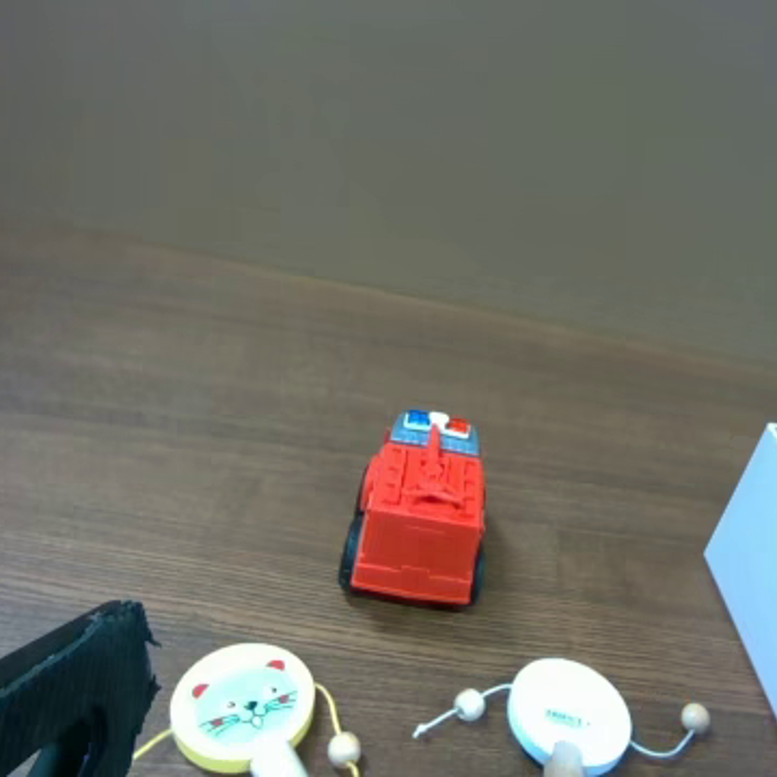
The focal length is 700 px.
Input: Along the gripper's axis, how far is the red truck ahead of the jaws? Tell me briefly.
Output: The red truck: 153 millimetres.
Input: distance left right from fingers to the red truck? Tell me briefly.
Output: It's 30 millimetres left.
